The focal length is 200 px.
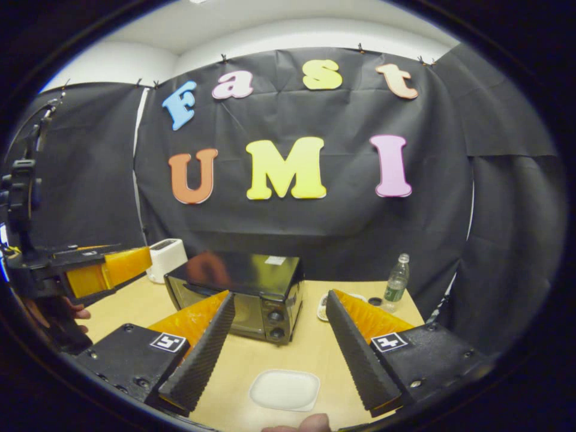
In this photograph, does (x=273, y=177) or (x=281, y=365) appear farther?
(x=273, y=177)

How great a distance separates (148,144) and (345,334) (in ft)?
3.758

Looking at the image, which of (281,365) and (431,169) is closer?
(281,365)

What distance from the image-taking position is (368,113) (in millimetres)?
694

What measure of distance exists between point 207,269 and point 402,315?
57.9 centimetres

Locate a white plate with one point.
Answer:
(284, 389)

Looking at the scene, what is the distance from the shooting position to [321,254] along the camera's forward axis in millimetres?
792

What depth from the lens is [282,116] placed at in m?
0.761

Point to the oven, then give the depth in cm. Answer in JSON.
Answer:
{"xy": [248, 297], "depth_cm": 35.4}

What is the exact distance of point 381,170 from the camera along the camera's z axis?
27.87 inches

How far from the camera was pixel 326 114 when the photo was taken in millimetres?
734

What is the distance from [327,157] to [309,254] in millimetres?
469

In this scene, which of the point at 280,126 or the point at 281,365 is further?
the point at 280,126

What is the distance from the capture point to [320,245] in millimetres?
789

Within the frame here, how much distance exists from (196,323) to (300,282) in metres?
0.453

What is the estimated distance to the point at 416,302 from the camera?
73.6cm

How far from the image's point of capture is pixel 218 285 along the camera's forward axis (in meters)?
0.374

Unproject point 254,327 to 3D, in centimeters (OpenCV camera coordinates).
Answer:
(-7.5, 29.6, 37.5)

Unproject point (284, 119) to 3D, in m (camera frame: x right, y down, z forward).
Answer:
(-0.013, -0.495, 0.763)
